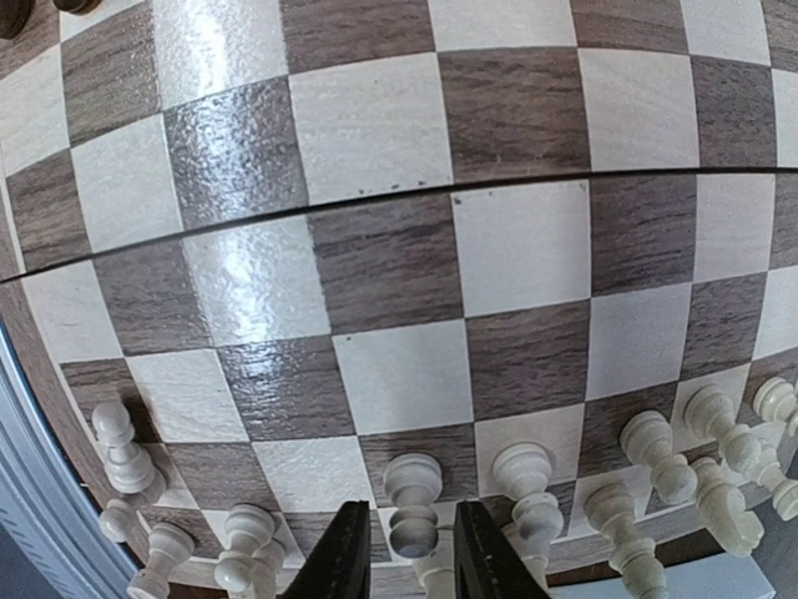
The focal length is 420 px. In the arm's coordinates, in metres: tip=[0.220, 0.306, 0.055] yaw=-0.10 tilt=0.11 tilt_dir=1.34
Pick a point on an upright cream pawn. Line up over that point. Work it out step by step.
Upright cream pawn: at (412, 499)
Spot straight below the gripper: (412, 523)
Offset right in the image ≈ 0.000 m
Offset up in the image ≈ 0.003 m
Image right, in the arm's axes = (cos(yaw), sin(yaw)) = (cos(-0.10), sin(-0.10)) = (0.995, -0.100)
Image up, in the arm's axes = (-sin(yaw), cos(yaw)) = (0.100, 0.995)
Move = offset right × image right + offset up × image up = 0.000 × (0.995, -0.100) + 0.003 × (0.100, 0.995) = (0.000, 0.003) m
Goal = tip + move = (0.220, 0.306) + (0.000, 0.003) = (0.220, 0.309) m
Distance to move = √(0.000² + 0.003²) = 0.003 m
Lined up before the move (within 0.02 m)? 0.003 < 0.02, so yes
